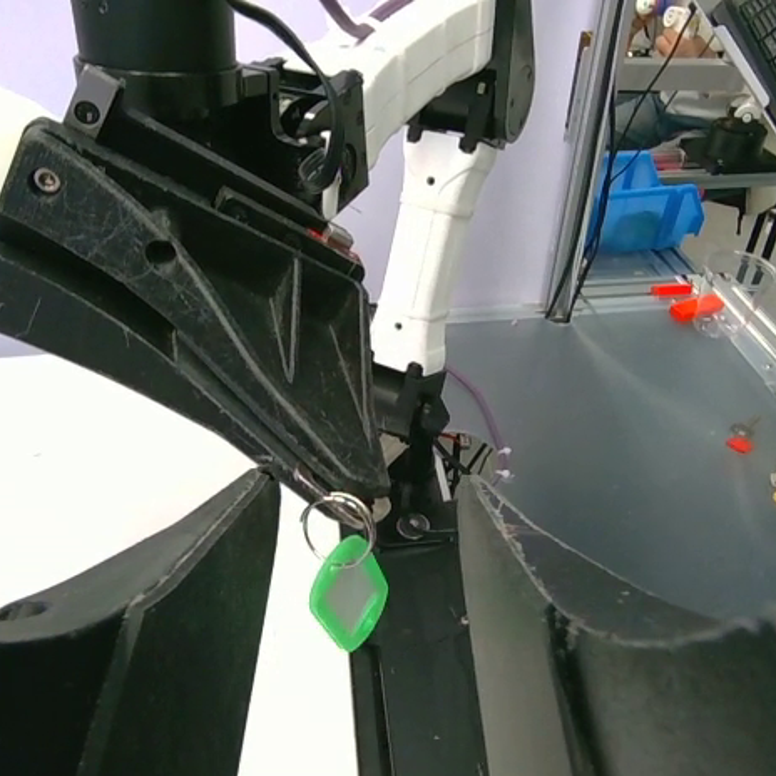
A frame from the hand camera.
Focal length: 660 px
Let's figure out how wide the green plastic tag at [347, 601] is. Round it. 2 centimeters.
Estimate depth: the green plastic tag at [347, 601]. Round it. 16 centimeters.
